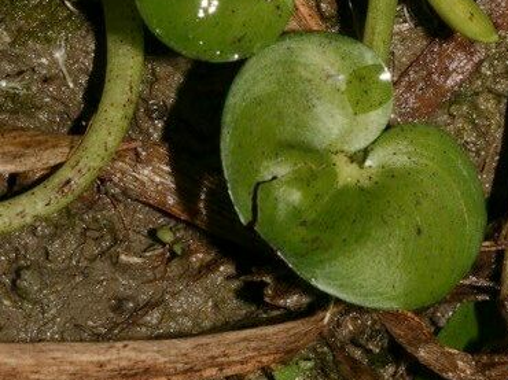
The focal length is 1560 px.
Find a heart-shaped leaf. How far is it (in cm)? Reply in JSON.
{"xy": [342, 188], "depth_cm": 20.5}
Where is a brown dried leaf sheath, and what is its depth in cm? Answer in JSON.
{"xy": [499, 6], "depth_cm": 23.8}
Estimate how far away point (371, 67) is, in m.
0.207
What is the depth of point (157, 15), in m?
0.199
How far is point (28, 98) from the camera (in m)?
0.247
